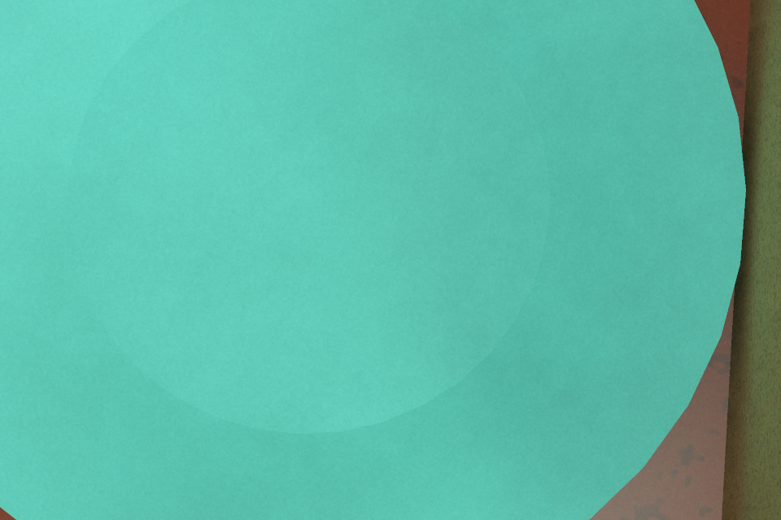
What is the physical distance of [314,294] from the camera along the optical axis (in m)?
0.42

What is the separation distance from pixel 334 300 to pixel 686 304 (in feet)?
0.26

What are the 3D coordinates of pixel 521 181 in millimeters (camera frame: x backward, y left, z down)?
(-425, -30, -18)

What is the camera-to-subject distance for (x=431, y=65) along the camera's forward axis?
432 mm

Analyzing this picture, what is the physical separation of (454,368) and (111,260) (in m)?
0.08

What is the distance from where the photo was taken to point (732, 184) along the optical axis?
1.342 feet

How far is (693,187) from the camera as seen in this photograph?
16.22 inches

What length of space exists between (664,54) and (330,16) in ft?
0.26

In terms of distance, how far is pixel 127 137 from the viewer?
42.7 centimetres

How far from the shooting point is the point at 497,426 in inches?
15.96

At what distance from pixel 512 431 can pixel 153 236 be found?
9.4 centimetres

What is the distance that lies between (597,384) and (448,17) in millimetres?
96

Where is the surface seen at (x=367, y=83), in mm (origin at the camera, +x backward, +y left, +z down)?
(-431, 5, -42)

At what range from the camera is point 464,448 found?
0.40 meters

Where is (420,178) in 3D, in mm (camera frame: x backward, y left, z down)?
(-425, -7, -19)

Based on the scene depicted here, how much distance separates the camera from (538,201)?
424mm

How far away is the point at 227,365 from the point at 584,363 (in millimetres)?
80

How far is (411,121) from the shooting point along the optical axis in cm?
42.9
